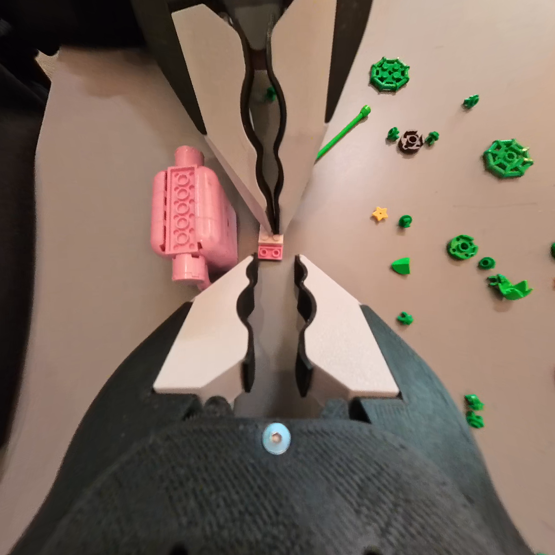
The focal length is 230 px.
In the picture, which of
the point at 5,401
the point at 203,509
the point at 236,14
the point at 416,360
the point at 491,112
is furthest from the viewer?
the point at 491,112

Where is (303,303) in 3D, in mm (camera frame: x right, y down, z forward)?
(12, 12, 108)

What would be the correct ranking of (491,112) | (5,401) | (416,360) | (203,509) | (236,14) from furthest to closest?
(491,112), (5,401), (236,14), (416,360), (203,509)

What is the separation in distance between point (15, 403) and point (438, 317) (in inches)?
10.75

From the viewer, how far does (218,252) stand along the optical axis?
120mm

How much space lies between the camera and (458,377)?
0.137 meters

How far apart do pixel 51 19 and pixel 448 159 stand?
333mm

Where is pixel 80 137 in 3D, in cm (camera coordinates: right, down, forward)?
(-15.7, -11.2, 18.6)

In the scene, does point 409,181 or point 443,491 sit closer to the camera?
point 443,491

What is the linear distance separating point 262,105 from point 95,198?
146mm

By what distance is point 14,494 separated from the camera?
0.138 m

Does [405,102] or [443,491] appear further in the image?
[405,102]

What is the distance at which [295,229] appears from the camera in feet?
0.528

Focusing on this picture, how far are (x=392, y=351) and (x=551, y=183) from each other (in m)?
0.189

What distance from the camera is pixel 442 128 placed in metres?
0.169

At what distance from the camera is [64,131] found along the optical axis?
0.617 ft

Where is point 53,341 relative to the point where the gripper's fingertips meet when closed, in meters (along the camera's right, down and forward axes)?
(-0.149, 0.057, 0.003)

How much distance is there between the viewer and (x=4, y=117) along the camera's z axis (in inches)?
6.87

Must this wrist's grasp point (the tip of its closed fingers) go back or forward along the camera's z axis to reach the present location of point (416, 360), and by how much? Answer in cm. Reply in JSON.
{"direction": "back", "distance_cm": 8.1}

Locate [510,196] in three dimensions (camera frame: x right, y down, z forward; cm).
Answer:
(15.6, -5.5, 15.6)

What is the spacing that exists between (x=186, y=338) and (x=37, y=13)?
30.8 cm

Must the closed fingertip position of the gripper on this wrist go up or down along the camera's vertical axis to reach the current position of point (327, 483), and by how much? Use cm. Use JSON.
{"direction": "down", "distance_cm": 5.3}

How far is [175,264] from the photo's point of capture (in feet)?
0.373

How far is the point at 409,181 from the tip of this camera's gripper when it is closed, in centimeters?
10.7

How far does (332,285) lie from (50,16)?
1.026ft

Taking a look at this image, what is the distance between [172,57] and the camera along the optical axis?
9.7cm
